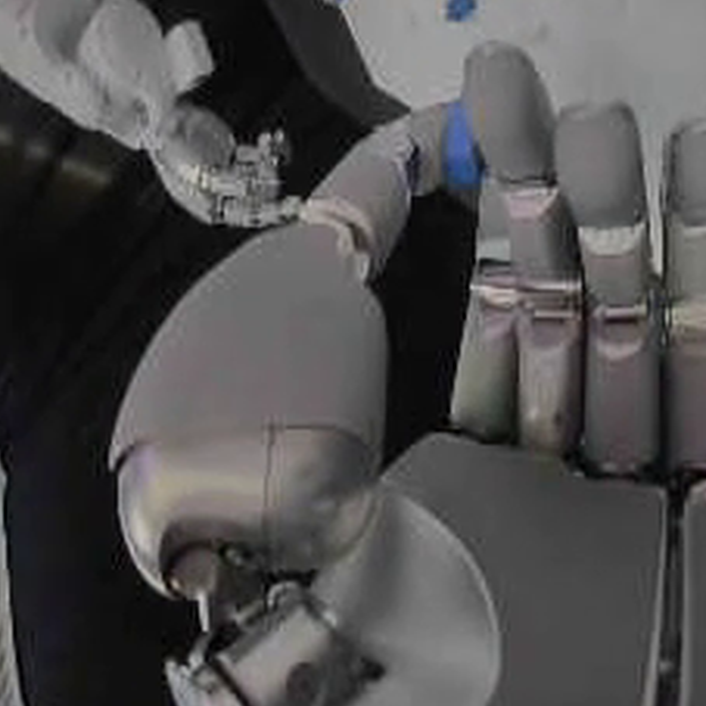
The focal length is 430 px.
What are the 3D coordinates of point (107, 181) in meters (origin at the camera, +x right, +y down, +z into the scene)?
(-0.884, -0.416, 1.318)

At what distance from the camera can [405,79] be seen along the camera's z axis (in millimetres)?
359

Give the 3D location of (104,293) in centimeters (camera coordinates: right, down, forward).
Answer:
(-99.8, -12.9, 156.1)

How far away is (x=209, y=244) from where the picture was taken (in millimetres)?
1287

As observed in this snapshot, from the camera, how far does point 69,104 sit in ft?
1.015

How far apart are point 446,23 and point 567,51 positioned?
10.4 centimetres

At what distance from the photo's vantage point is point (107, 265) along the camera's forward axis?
1512 millimetres

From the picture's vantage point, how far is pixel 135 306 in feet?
4.604

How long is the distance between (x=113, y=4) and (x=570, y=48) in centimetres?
37.4

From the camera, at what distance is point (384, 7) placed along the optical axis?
0.917 ft

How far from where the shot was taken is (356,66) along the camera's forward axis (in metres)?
0.470

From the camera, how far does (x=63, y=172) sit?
3.955ft

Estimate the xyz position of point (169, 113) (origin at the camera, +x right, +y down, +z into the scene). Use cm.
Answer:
(-18.5, -17.1, 36.0)

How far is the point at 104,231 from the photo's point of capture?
1.426 meters

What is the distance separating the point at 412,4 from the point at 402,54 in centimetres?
7.1

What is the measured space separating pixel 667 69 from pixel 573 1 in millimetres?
49
